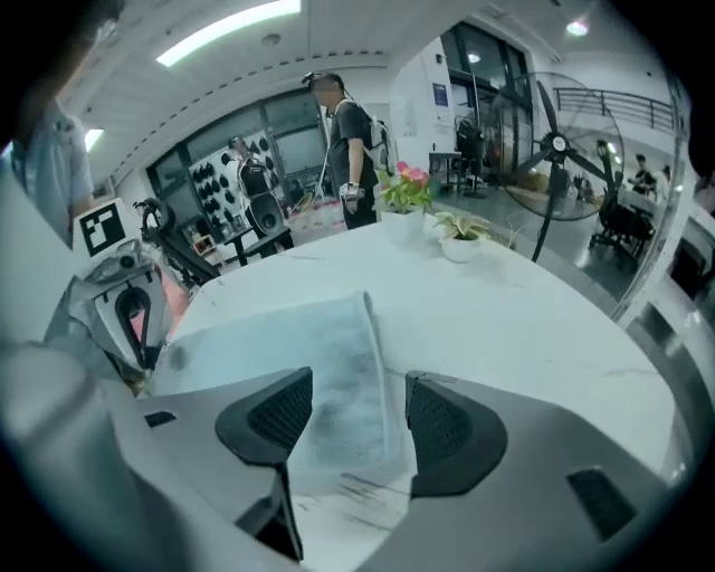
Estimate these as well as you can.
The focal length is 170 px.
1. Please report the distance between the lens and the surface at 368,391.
I'd say 5.3 inches.
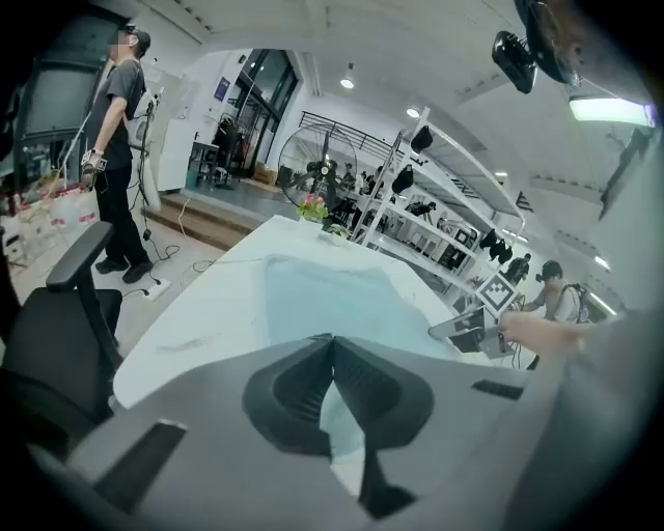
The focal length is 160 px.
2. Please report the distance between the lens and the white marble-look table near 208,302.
I'd say 7.0 inches.
